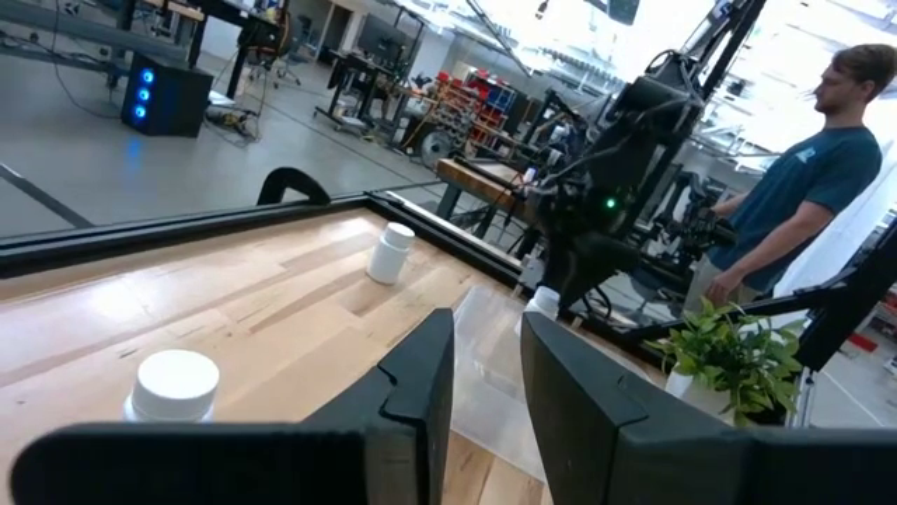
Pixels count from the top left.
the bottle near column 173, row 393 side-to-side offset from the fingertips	145mm to the left
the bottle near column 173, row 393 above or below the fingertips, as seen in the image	below
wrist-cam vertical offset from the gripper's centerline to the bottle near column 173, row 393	81mm down
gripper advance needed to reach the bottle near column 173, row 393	85mm
